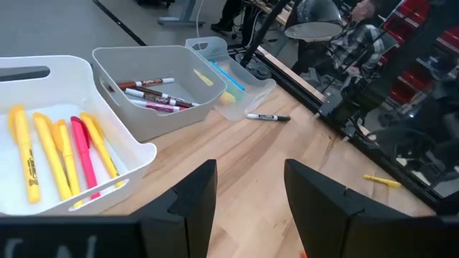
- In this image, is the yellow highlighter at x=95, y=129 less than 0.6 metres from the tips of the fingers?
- Yes
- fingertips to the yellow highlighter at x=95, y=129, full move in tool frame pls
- 0.199 metres left / 0.051 metres down / 0.203 metres forward
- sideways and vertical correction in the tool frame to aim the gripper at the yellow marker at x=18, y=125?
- 0.272 metres left / 0.034 metres down
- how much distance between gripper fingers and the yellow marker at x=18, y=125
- 0.322 metres
